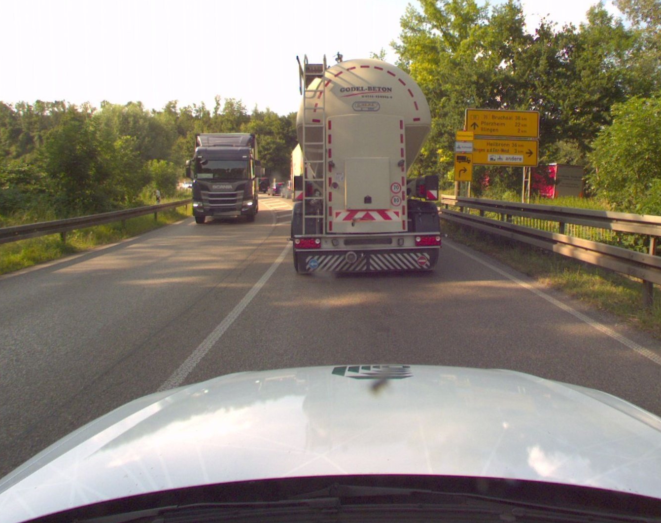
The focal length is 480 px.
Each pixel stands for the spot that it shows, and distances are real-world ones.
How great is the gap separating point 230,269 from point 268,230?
7.92 metres

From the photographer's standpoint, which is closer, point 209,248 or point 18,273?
point 18,273

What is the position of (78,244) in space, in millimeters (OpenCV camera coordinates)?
(-6488, -499, 13064)

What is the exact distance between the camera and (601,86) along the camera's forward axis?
21.7 m

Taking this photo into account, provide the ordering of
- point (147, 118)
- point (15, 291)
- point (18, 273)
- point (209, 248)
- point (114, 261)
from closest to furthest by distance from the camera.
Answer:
1. point (15, 291)
2. point (18, 273)
3. point (114, 261)
4. point (209, 248)
5. point (147, 118)

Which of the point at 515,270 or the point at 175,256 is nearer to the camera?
the point at 515,270

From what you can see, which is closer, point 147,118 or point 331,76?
point 331,76

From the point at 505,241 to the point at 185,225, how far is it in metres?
13.3

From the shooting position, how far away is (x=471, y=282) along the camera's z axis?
24.4 ft

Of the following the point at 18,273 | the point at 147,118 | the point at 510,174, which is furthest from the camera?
the point at 147,118

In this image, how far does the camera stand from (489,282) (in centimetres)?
744

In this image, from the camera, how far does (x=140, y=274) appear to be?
887 centimetres

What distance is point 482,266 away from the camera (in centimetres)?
889

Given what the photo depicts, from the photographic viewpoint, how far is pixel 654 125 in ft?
45.8

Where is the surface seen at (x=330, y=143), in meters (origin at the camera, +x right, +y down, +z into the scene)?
(0.02, -1.97, 7.91)

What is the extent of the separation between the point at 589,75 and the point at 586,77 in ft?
2.82

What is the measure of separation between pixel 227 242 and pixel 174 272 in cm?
476

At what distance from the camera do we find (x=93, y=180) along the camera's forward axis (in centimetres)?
1899

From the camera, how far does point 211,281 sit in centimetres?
785

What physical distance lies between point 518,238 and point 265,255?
5290mm

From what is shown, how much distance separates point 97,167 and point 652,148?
1973cm

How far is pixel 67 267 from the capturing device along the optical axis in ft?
32.5

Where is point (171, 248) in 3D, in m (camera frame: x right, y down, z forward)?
(-3.93, -0.39, 12.43)
